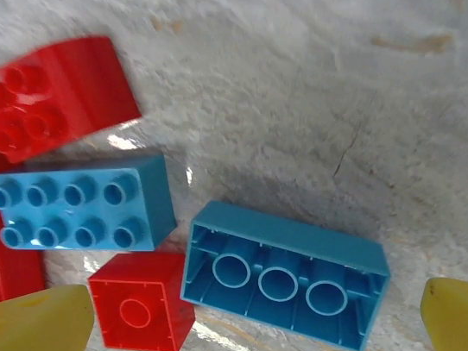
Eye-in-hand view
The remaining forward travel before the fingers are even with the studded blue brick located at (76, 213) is 1.4 inches.
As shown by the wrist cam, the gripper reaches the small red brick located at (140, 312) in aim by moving down.
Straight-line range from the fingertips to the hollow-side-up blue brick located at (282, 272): 1.0 inches.
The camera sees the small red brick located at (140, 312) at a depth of 5.0 inches.
